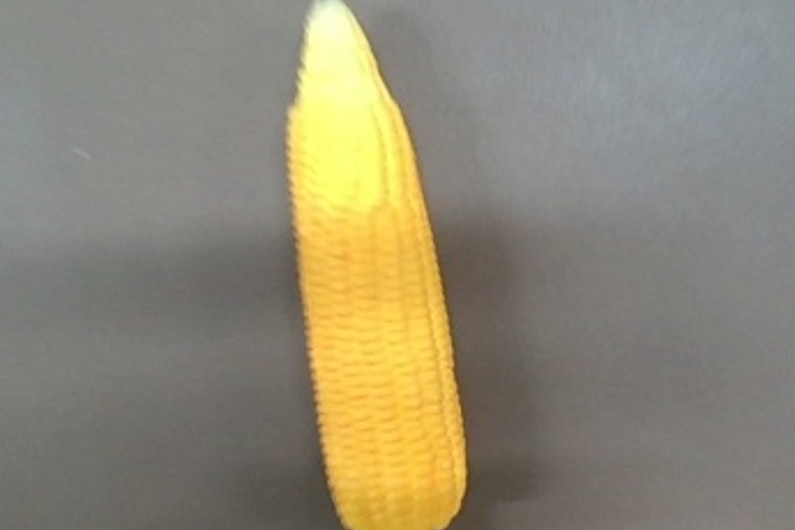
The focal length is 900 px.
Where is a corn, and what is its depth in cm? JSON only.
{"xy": [388, 399], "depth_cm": 29.5}
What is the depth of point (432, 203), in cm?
31.0
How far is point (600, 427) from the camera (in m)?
0.329
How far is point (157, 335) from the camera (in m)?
0.325
